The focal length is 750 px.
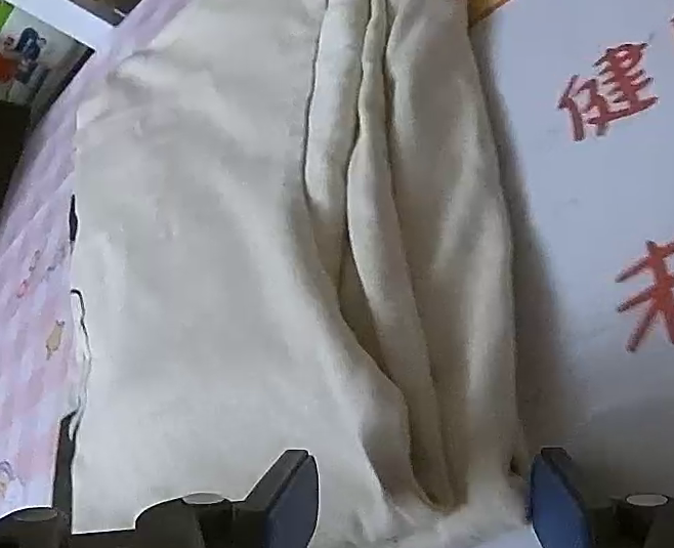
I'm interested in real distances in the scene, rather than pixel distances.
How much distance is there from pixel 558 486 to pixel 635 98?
11.5cm

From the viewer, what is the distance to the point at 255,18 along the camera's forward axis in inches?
13.05

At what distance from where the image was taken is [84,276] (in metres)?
0.361

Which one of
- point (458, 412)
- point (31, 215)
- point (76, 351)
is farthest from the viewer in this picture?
point (31, 215)

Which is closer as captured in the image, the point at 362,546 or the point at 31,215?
the point at 362,546

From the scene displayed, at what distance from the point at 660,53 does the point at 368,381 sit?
0.370 feet

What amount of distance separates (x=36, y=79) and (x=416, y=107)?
2.276 feet

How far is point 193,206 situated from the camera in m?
0.291

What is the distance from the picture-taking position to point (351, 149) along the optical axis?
231 mm

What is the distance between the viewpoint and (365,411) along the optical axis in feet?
0.562

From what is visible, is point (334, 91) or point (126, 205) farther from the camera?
point (126, 205)

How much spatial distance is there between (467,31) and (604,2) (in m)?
0.055

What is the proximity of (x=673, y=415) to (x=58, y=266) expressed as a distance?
1.449 feet

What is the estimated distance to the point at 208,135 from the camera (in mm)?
314

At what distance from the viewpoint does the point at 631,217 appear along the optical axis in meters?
0.170

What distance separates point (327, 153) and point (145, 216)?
0.392ft

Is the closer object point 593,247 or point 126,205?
point 593,247

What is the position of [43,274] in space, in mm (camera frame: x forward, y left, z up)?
(524, 213, 0)

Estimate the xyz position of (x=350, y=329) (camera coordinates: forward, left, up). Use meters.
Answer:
(0.194, -0.003, -0.014)

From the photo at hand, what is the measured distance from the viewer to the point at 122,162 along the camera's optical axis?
0.366 m

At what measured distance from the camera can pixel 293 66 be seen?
29.3 centimetres

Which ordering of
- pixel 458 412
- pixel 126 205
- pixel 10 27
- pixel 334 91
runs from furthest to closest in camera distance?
pixel 10 27
pixel 126 205
pixel 334 91
pixel 458 412

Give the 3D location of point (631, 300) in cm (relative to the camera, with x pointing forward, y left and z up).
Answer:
(16.2, -6.6, -0.6)
